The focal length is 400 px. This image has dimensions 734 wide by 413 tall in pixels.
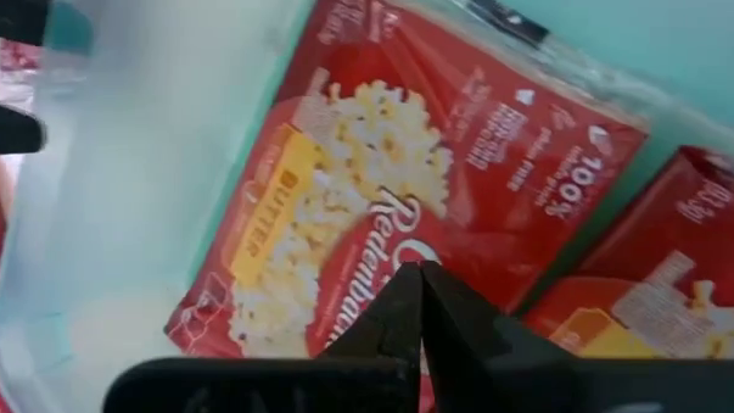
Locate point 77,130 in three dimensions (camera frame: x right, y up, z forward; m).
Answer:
(-0.157, 0.041, 0.216)

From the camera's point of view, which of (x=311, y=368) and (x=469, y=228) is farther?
(x=469, y=228)

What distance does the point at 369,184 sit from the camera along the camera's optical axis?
122 mm

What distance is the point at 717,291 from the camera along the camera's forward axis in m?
0.082

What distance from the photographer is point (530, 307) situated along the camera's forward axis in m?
0.103

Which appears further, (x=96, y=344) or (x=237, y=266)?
(x=96, y=344)

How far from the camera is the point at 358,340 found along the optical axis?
0.063 metres

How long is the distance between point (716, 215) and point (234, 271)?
0.146 metres

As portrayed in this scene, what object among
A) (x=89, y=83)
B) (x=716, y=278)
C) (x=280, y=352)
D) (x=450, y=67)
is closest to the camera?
(x=716, y=278)

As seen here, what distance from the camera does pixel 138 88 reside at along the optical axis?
19.0cm

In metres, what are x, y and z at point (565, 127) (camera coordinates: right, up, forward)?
(0.047, 0.019, 0.092)

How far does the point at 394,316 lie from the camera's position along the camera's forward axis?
0.071m

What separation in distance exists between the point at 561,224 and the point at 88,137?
0.761 ft

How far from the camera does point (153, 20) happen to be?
0.181m

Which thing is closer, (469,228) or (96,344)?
(469,228)

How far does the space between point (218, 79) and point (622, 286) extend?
0.161 metres

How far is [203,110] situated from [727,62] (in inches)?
6.86

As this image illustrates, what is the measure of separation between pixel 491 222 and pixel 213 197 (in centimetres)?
12.2

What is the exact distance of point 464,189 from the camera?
0.107 m

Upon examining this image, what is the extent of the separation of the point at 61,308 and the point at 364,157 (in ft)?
0.755

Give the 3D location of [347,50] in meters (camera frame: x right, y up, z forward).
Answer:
(-0.006, 0.048, 0.121)

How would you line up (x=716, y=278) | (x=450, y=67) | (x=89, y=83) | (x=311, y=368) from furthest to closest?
(x=89, y=83)
(x=450, y=67)
(x=716, y=278)
(x=311, y=368)

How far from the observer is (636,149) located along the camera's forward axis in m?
0.086
